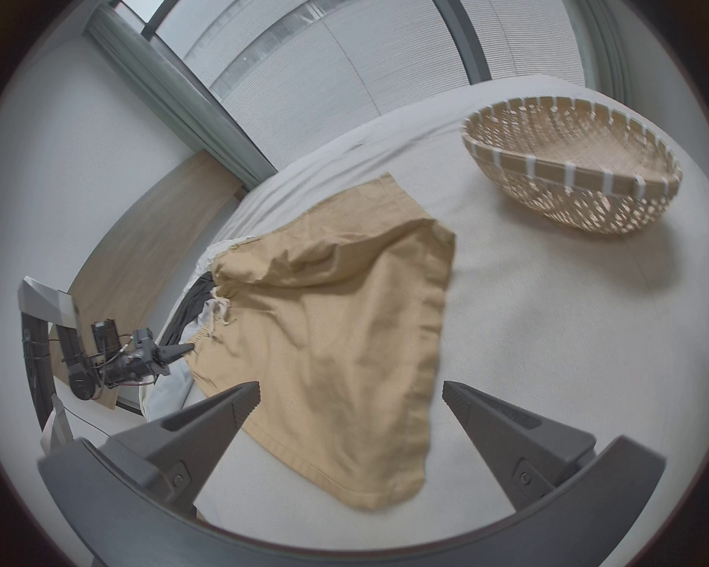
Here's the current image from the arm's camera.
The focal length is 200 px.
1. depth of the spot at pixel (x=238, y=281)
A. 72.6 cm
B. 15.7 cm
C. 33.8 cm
C.
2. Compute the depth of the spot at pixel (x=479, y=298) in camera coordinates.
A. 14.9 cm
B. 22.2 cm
A.
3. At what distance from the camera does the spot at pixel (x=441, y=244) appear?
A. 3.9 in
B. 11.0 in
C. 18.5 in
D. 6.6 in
D.
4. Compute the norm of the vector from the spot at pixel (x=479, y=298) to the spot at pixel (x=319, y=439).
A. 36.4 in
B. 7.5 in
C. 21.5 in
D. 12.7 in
B.
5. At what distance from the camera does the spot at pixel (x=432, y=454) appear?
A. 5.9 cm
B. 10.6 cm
B.
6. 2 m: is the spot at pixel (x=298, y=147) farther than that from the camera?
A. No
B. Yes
A.
